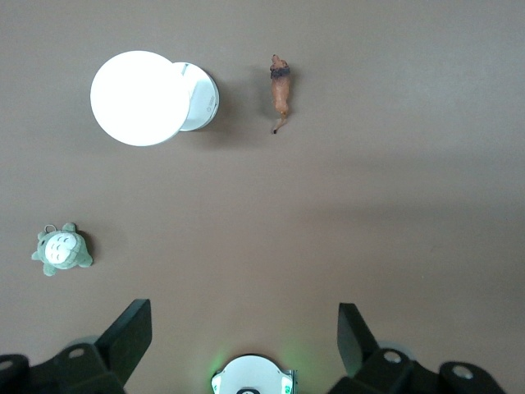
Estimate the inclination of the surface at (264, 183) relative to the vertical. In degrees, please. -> 90°
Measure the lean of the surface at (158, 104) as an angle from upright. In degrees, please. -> 72°
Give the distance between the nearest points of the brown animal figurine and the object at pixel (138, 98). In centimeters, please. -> 9.6 centimeters
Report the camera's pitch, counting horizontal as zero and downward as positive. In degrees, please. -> 76°
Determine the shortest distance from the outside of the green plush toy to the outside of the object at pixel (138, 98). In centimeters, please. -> 29.7 centimeters
